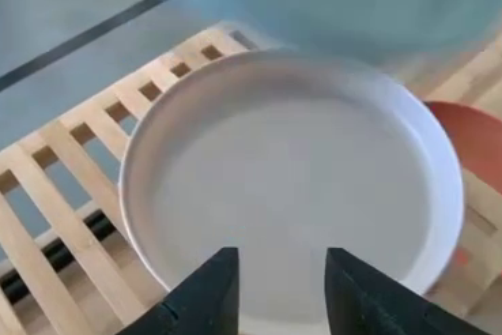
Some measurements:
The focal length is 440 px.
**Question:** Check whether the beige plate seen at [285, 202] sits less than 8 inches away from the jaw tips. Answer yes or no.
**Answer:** yes

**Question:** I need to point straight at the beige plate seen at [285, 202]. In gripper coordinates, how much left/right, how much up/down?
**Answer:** 0.4 inches to the right, 1.4 inches down

